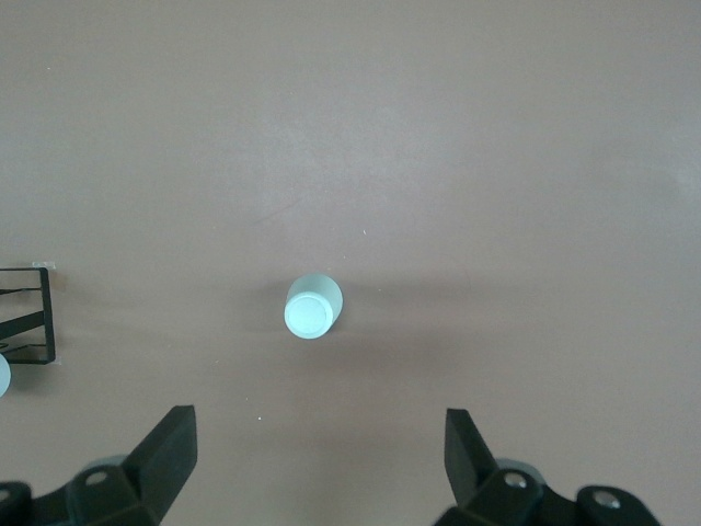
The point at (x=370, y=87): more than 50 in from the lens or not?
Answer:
no
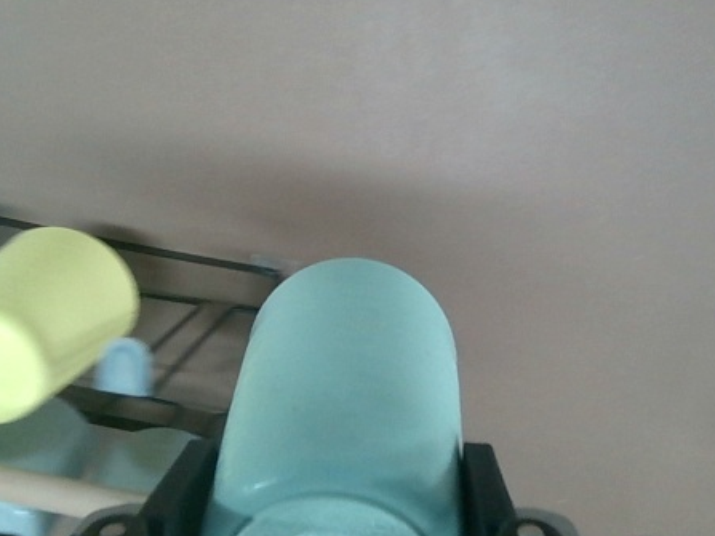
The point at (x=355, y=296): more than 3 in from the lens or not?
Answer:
yes
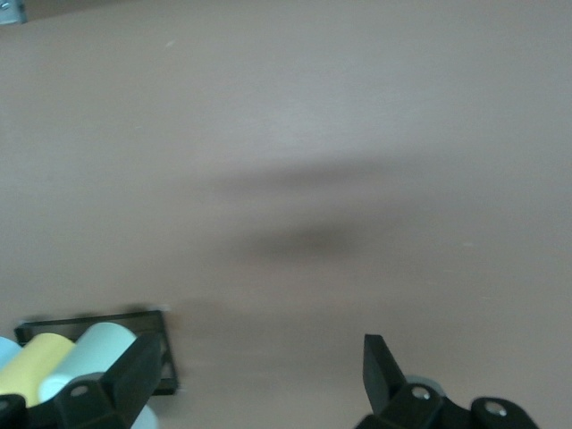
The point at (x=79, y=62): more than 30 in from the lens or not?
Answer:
no
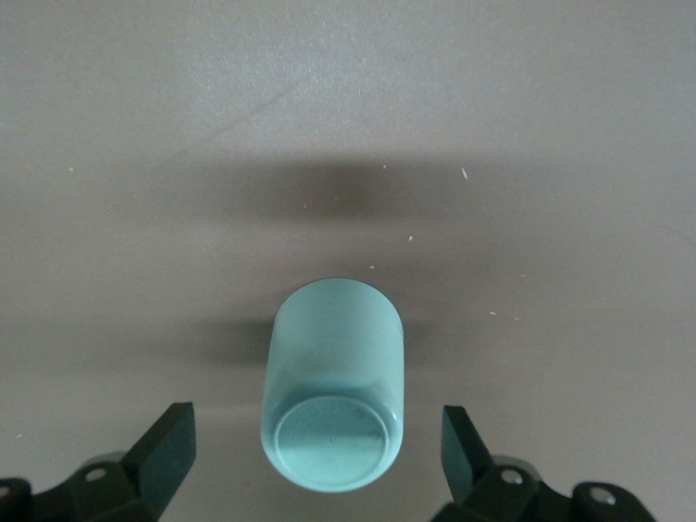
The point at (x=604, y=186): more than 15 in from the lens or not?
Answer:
no
